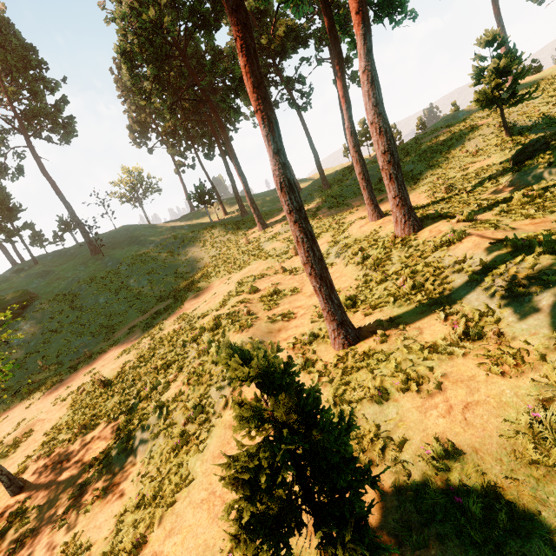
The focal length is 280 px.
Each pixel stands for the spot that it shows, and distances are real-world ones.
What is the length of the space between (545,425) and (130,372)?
52.4ft

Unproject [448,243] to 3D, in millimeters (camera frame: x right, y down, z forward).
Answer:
(5426, -1091, 8836)

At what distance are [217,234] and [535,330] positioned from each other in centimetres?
3181

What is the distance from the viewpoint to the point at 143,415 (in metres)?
9.70

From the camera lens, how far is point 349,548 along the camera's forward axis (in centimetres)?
264

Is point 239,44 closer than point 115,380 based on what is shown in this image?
Yes

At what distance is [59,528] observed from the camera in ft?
25.0

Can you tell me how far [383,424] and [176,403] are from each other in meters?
6.95

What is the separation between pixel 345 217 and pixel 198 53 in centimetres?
2647

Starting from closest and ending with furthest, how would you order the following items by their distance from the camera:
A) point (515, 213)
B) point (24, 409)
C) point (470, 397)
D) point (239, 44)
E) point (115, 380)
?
1. point (470, 397)
2. point (239, 44)
3. point (515, 213)
4. point (115, 380)
5. point (24, 409)

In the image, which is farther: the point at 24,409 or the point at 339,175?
the point at 339,175

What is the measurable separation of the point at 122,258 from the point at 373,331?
34.8 metres

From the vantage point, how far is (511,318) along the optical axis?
19.2 ft

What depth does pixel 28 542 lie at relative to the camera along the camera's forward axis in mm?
7816

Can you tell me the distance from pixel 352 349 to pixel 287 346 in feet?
8.22

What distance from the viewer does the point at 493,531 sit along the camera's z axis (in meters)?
3.30

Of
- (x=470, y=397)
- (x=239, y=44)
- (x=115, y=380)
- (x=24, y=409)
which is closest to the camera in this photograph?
(x=470, y=397)

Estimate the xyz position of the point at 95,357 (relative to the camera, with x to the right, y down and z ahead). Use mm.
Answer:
(-13773, 5987, 20938)

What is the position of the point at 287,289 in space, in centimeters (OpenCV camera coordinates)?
(45, 57, 1356)

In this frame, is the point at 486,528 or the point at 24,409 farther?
the point at 24,409

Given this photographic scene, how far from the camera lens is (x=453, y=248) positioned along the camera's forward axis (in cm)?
857

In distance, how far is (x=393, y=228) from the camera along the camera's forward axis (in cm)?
1320

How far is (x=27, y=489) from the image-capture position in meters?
10.2
